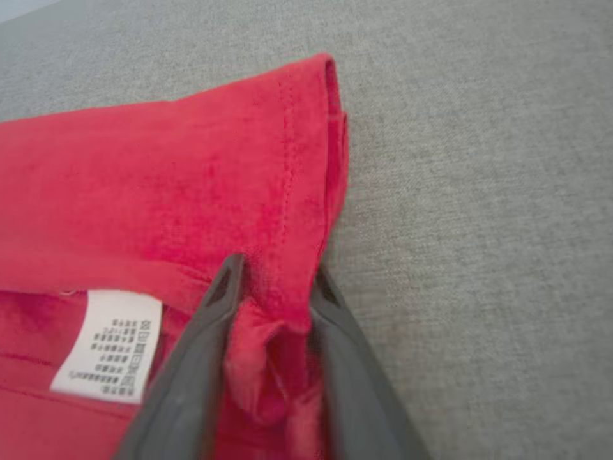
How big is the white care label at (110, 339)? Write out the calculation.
Real size: about 3.3 cm
Edges: (94, 398), (124, 291)
Size in the image = sqrt((124 - 94)^2 + (398 - 291)^2) = 111 px
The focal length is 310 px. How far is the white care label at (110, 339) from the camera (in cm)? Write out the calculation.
Distance from the camera = focal length * real size / size in the image = 310 * 3.3 / 111 = 9.2 cm
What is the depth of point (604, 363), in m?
0.074
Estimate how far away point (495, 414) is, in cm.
7.5
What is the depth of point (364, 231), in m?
0.098
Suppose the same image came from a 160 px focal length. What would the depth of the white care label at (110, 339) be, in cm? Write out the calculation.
Distance from the camera = focal length * real size / size in the image = 160 * 3.3 / 111 = 4.8 cm
